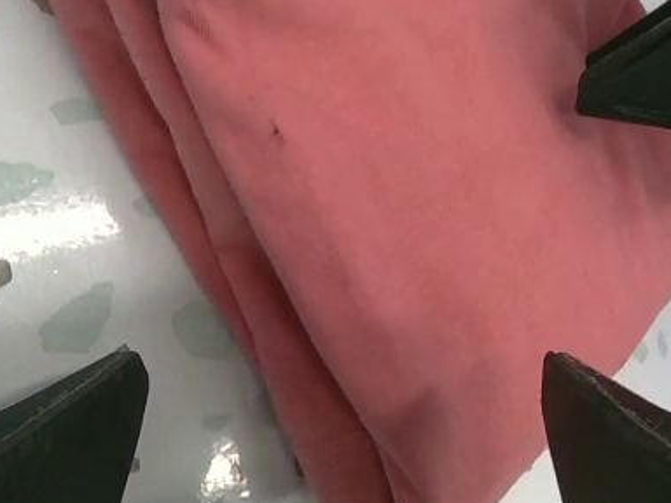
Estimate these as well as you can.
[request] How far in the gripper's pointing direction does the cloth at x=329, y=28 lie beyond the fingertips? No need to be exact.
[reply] It's 3 in.
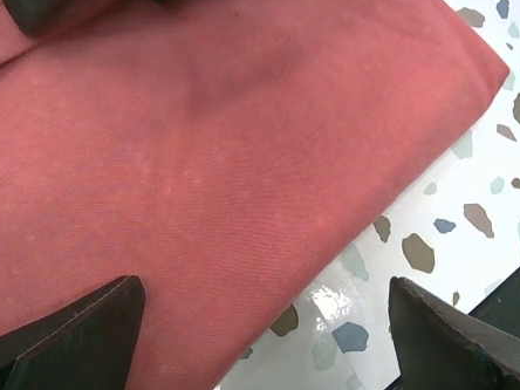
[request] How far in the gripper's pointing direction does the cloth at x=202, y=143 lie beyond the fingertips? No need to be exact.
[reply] It's 2 in.
